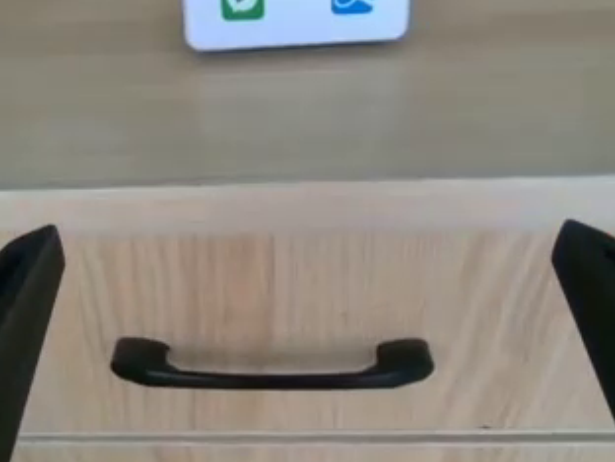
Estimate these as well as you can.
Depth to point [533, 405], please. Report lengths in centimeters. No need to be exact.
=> Maybe 27 cm.
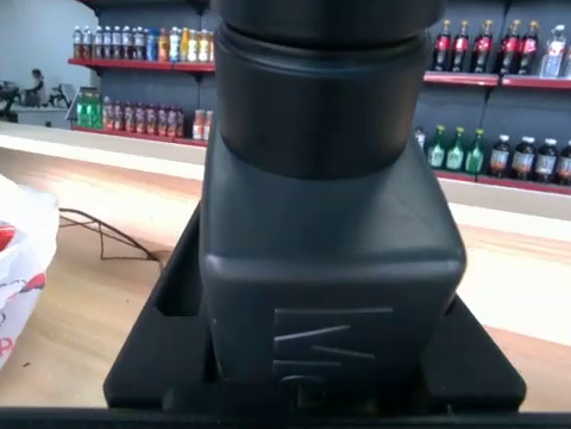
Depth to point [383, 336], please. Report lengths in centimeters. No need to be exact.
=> Maybe 6 cm.
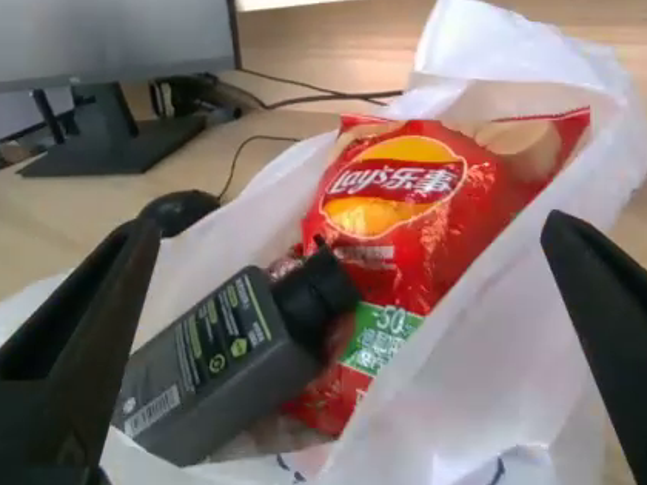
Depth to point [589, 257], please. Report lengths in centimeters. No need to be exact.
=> Maybe 11 cm.
